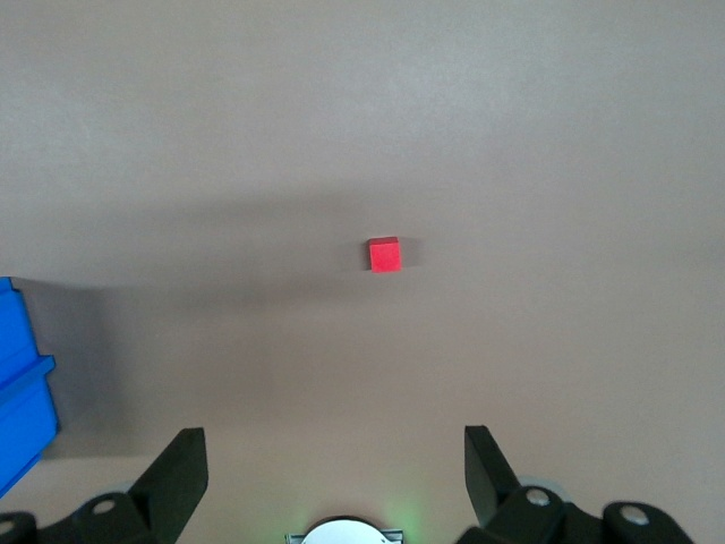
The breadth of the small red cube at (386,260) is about 3.5 cm.
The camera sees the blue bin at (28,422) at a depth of 57.2 cm.
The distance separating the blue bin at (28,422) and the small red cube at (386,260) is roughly 51.6 cm.
